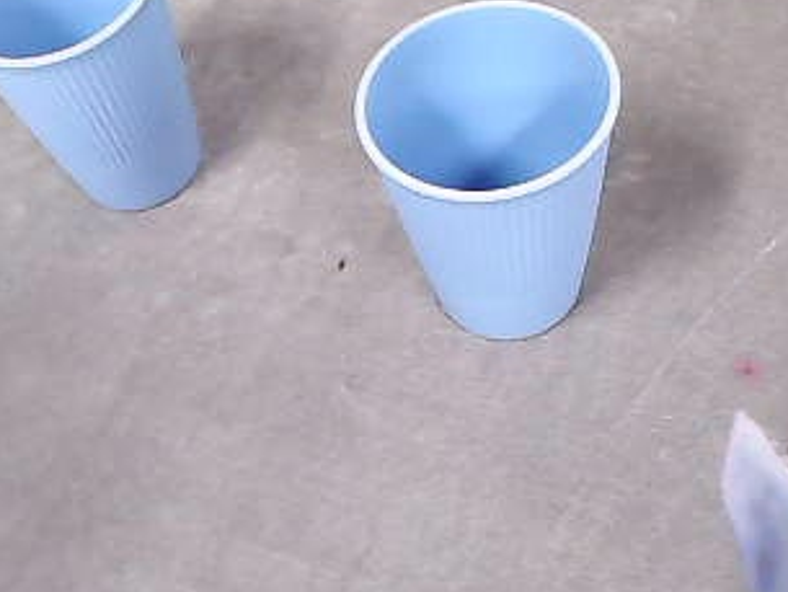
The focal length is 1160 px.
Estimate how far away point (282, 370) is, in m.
0.45
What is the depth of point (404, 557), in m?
0.40
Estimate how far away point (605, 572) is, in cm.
38.1
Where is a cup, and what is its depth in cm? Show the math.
Pixel: (489, 107)
Endpoints: (447, 308), (507, 1)
Size in pixels = √((507 - 447)² + (308 - 1)²) = 313 px
True size ≈ 11.3 cm
Distance = focal length · true size / size in pixels = 1160 · 11.3 / 313 = 41.9 cm
